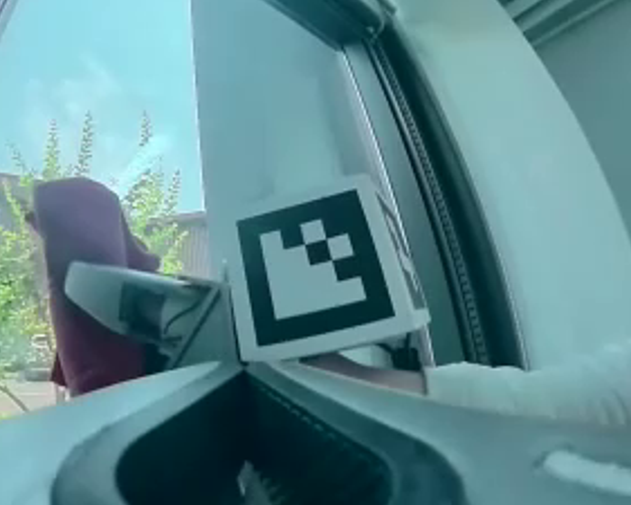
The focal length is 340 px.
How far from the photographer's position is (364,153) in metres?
0.709

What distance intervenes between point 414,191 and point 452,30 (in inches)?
14.97

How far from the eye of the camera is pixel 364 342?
121 mm

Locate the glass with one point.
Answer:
[46, 158]

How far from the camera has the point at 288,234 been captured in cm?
13.1

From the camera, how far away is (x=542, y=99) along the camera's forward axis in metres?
0.544

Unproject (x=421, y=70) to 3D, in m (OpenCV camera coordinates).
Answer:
(0.250, -0.392, 0.692)

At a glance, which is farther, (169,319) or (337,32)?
(337,32)

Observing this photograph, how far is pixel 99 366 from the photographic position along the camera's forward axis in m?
0.161

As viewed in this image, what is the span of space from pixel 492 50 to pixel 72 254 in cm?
77.4

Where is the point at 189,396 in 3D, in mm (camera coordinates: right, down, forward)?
(-32, 39, 85)

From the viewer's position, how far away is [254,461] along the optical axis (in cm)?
10.9

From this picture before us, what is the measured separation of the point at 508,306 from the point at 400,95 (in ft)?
1.507

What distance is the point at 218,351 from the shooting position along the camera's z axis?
0.129m

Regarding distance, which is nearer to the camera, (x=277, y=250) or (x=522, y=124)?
(x=277, y=250)

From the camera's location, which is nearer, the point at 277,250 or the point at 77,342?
the point at 277,250

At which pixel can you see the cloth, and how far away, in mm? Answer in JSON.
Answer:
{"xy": [86, 227], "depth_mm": 180}

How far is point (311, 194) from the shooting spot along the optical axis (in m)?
0.134

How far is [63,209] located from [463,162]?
669mm
